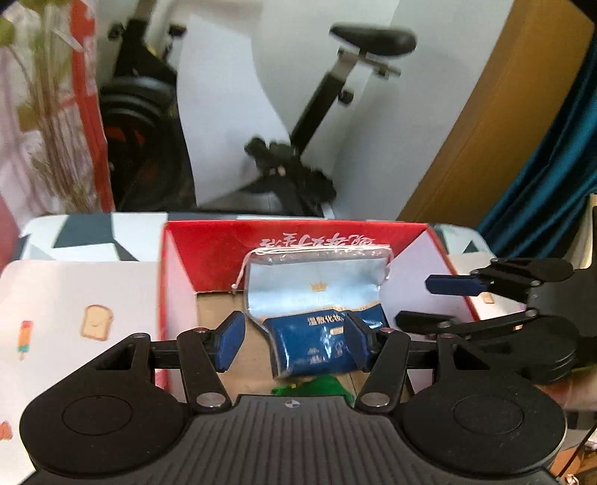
From where the picture was taken, the open red cardboard box near (299, 239) is about 28.0 cm away.
Along the camera's viewing axis, pixel (226, 247) is 26.2 cm out.
Comparing how far pixel (374, 87) and pixel (213, 25) are from the camera, the farther is pixel (374, 87).
Relative to pixel (139, 120), pixel (177, 206) is further back by 28.1 cm.
Measured from the camera, pixel (355, 109) is 107.3 cm away.
In camera coordinates, pixel (461, 132) has a depth of 56.0 cm.
In the real scene, pixel (374, 87) and the open red cardboard box near (299, 239) are separated by 97.2 cm, point to point.
